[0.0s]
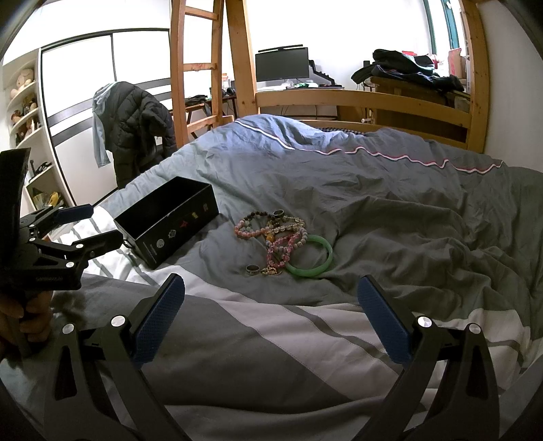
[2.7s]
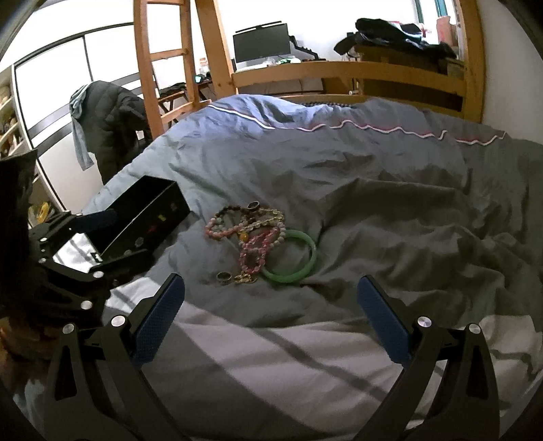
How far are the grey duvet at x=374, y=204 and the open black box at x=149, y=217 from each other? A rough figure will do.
0.3m

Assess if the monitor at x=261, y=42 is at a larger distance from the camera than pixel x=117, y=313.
yes

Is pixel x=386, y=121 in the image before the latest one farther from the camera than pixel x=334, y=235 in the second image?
yes

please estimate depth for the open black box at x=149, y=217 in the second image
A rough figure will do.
0.3m

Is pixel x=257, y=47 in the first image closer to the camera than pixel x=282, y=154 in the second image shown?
no

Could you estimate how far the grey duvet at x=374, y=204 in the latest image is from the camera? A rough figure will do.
0.3m

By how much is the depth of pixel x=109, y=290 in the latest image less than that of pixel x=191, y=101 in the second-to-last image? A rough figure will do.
1.6m

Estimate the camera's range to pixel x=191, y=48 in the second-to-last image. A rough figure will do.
1.9m

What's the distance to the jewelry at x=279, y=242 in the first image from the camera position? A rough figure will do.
0.3m

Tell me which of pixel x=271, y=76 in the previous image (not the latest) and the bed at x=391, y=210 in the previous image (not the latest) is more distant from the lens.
pixel x=271, y=76 in the previous image (not the latest)

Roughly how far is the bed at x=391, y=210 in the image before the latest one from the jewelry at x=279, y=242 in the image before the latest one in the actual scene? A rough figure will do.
0.2m

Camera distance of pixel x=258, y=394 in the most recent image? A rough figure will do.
0.1m

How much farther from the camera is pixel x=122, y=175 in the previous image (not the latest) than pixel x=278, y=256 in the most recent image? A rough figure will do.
1.0m

